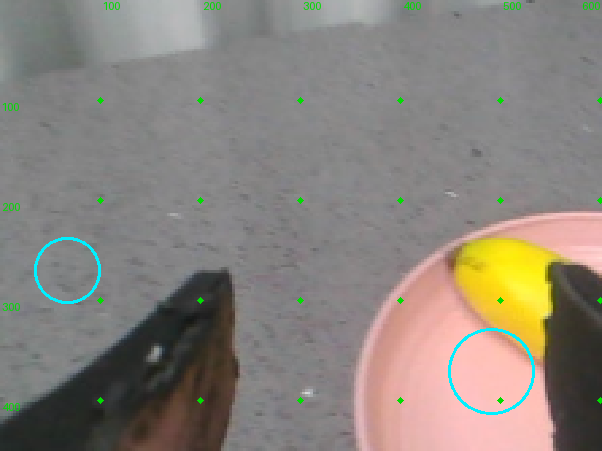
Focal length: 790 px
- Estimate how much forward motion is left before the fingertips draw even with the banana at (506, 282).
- 189 millimetres
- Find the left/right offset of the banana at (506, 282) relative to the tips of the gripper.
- right 53 millimetres
